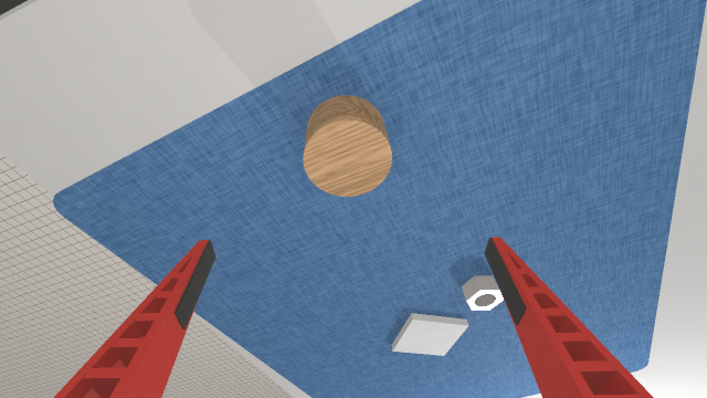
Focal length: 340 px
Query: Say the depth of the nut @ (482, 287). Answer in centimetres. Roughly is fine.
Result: I'd say 32 cm.
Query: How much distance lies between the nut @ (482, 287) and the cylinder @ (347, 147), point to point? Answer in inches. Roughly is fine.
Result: Straight line: 8 in.
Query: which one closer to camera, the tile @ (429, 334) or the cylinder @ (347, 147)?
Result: The cylinder is in front.
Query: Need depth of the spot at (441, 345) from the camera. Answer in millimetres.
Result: It's about 393 mm away.
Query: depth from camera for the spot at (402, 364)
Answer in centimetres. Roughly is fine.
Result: The camera is 43 cm from the spot at (402, 364).
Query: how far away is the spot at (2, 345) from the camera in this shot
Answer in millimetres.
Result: That's 1789 mm.
